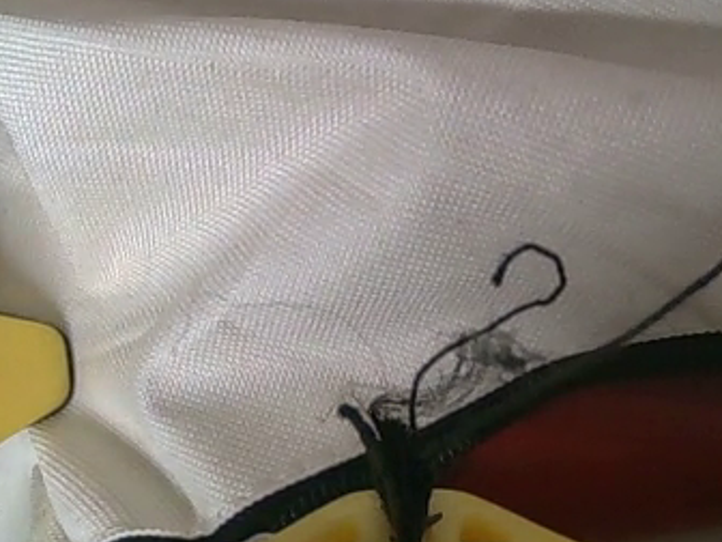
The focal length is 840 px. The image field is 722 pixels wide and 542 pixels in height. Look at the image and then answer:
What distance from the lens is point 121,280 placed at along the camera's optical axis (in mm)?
161

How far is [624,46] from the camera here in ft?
0.468

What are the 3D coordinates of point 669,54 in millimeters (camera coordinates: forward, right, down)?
(141, 53, -37)

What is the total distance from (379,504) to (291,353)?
66mm

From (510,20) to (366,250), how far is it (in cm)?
4.8

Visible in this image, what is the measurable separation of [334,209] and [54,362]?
0.060 metres

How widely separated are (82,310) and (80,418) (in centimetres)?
2.0

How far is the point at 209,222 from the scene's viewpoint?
0.154 metres

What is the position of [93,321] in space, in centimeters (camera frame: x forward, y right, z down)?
(16.5, -5.1, 1.0)

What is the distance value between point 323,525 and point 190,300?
8.0 centimetres

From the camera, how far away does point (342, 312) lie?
150mm

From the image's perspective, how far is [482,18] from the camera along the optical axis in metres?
0.147

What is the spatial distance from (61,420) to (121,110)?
0.060 meters

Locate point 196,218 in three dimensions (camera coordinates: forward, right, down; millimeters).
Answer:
(154, -30, -10)

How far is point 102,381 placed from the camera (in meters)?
0.163

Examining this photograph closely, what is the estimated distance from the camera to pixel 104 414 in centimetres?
16.2

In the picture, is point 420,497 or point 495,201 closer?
point 420,497

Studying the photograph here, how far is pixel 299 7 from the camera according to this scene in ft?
0.489

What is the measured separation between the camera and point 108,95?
0.148m
